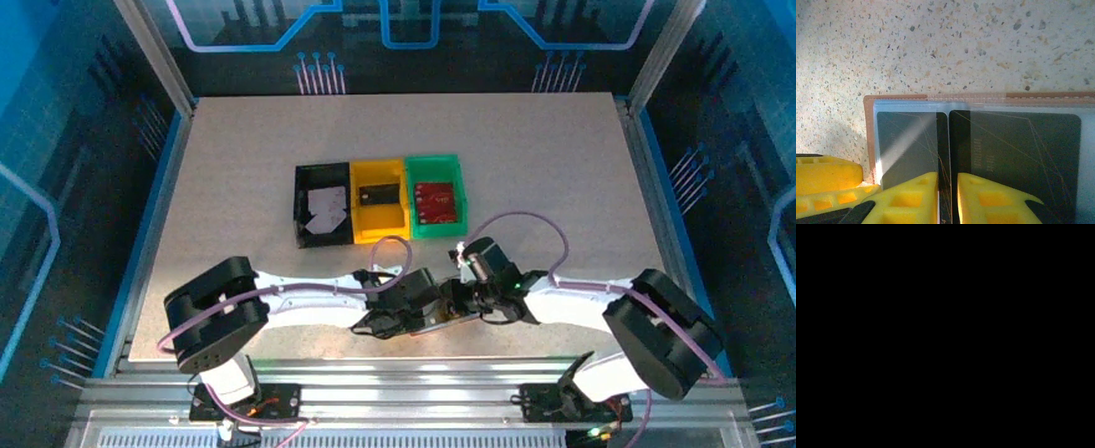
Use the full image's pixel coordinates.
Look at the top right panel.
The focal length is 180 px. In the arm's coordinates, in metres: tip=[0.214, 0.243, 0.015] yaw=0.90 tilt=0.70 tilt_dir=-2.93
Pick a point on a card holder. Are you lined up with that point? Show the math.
Card holder: pixel (983, 95)
Going straight down, the gripper lands at: (950, 180)
Offset right in the picture ≈ 0.015 m
Offset up in the picture ≈ 0.044 m
Picture right, in the arm's axes = (cos(yaw), sin(yaw)) = (cos(0.90), sin(0.90)) = (0.622, 0.783)
Picture up, in the arm's axes = (-sin(yaw), cos(yaw)) = (-0.783, 0.622)
Move = offset right × picture right + offset up × picture up = 0.015 × (0.622, 0.783) + 0.044 × (-0.783, 0.622) = (-0.025, 0.039) m
New position = tip + move = (0.214, 0.243) + (-0.025, 0.039) = (0.189, 0.282) m
Distance to move = √((-0.025)² + 0.039²) = 0.046 m
Lined up (within 0.02 m)? 0.046 ≥ 0.02, so no
